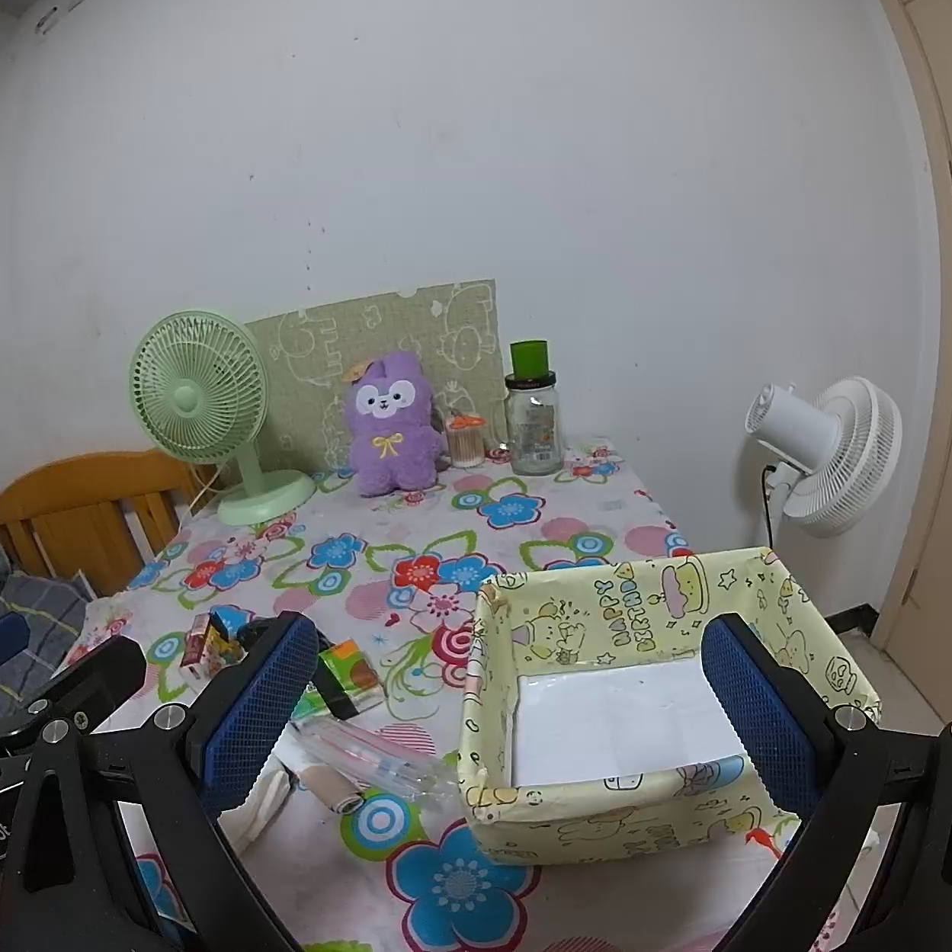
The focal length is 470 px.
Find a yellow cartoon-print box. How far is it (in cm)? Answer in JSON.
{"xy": [641, 613], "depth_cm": 29.0}
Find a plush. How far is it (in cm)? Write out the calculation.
Location: (395, 444)
Edges: (349, 428), (430, 417)
Size in pixels = √((430 - 349)² + (428 - 417)²) = 82 px
Actual size ≈ 12.2 cm
Depth = focal length · actual size / size in pixels = 470 · 12.2 / 82 = 69.9 cm
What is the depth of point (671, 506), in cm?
87.0
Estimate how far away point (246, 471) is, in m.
0.65
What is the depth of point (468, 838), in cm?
21.2
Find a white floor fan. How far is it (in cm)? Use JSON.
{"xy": [840, 444], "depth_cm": 61.5}
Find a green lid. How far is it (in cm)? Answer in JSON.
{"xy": [531, 361], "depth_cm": 61.6}
